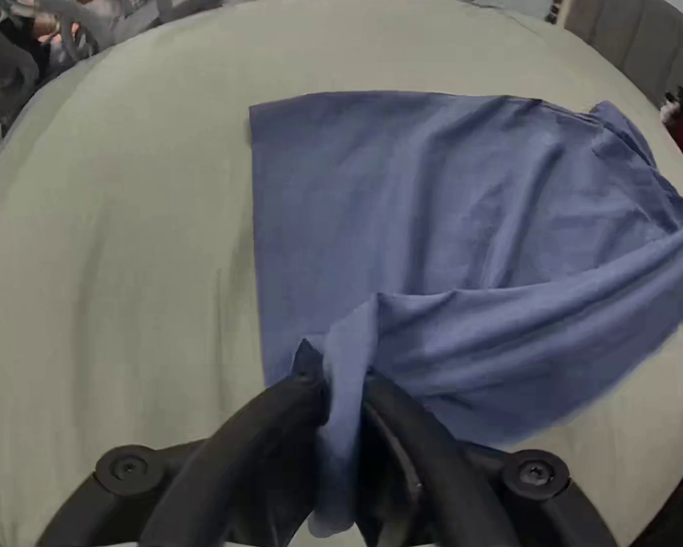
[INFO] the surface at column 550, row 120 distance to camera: 0.250 m
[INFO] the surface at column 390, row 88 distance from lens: 0.279 m
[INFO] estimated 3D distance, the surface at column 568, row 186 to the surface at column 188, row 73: 0.526 m
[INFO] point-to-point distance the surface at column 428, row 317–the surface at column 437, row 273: 0.045 m
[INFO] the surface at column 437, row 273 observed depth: 0.185 m
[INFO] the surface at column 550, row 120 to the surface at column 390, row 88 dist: 0.209 m
